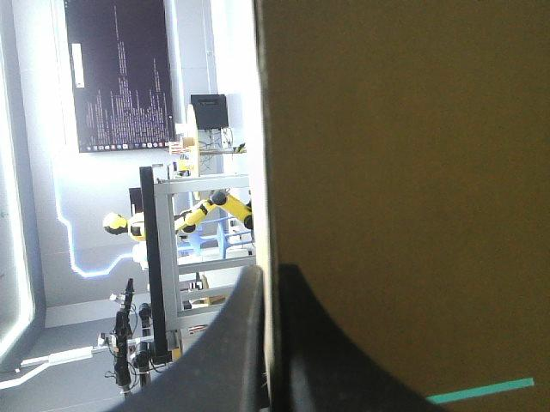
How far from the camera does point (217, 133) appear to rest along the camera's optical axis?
5.159 metres

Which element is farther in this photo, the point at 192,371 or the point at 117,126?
the point at 117,126

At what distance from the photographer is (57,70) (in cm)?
490.5

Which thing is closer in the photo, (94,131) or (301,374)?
(301,374)

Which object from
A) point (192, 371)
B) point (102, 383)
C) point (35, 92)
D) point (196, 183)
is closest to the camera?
point (192, 371)

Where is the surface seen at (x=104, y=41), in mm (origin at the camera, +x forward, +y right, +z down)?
(4972, -1937, -1666)

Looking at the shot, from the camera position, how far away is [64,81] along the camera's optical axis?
4.924 metres

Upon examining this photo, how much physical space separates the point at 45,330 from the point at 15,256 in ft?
3.268

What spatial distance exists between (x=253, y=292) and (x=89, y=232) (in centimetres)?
544.9

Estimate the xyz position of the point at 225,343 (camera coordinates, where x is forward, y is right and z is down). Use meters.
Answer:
(0.078, -0.008, 0.029)

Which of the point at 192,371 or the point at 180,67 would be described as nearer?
the point at 192,371

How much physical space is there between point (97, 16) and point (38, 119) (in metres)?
1.365

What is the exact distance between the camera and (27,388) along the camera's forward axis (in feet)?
12.377

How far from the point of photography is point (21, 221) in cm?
459.1

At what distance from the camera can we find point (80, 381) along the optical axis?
12.521ft

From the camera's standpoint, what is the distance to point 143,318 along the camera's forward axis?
1.960m

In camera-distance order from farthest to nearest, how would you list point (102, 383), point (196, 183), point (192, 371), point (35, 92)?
point (35, 92) > point (102, 383) > point (196, 183) > point (192, 371)

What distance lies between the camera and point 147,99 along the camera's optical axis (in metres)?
5.111

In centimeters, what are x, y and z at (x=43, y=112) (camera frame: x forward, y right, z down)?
(489.5, -260.1, -82.4)

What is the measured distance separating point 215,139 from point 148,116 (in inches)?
33.32

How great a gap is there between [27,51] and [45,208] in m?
1.778

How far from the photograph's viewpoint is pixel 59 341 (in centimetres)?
469.2

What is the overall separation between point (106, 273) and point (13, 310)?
3.288 ft
